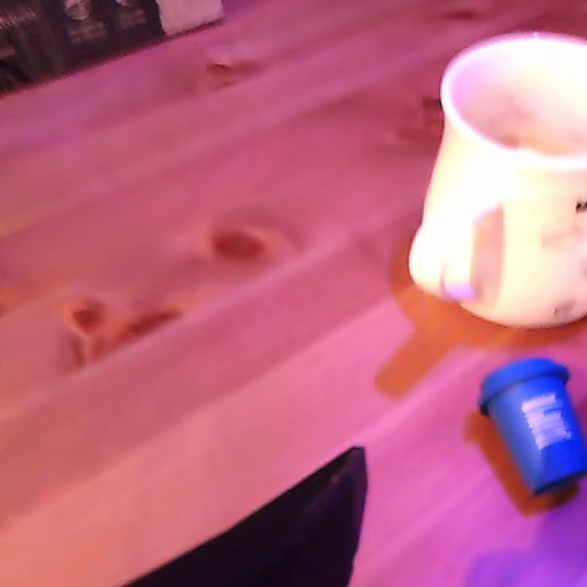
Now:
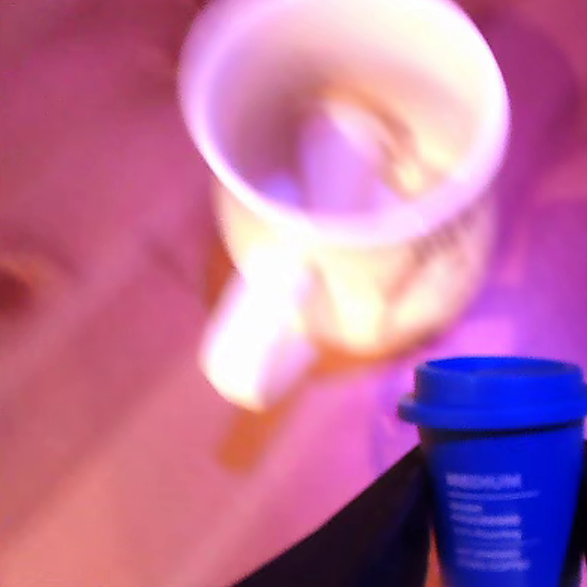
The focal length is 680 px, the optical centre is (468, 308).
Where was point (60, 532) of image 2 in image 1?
[240, 409]
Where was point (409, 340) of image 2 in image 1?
[545, 320]
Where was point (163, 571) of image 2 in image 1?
[312, 456]
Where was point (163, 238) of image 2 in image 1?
[368, 235]
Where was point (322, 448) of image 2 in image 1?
[459, 396]
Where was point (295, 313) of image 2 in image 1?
[470, 255]
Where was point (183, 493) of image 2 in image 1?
[341, 403]
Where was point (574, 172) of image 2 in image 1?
out of view
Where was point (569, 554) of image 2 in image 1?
on the gripper
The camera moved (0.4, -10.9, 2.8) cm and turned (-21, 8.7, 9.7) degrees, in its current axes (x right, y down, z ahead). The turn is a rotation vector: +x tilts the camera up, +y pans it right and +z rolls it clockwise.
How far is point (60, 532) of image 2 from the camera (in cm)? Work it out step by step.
Same point in image 1: (240, 409)
Lens distortion: small
Corrected for the turn = (240, 409) rotated by (21, -8.7, -9.7) degrees = (117, 205)
Parallax in y = 205 - 532 = -327 px
Pixels from centre = 205 - 308 = -103 px
Depth = (focal length * move down - pixels from centre * move ahead) / parallax = (680 * (-10.9) - (-103) * 2.8) / (-327) = (-7412 - (-288.4)) / (-327) = -7123.6 / (-327) = 21.8 cm
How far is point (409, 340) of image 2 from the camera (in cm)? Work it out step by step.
Same point in image 1: (545, 320)
Lens distortion: small
Corrected for the turn = (545, 320) rotated by (21, -8.7, -9.7) degrees = (421, 57)
Parallax in y = 57 - 340 = -283 px
Pixels from centre = 57 - 308 = -251 px
Depth = (focal length * move down - pixels from centre * move ahead) / parallax = (680 * (-10.9) - (-251) * 2.8) / (-283) = (-7412 - (-702.8)) / (-283) = -6709.2 / (-283) = 23.7 cm
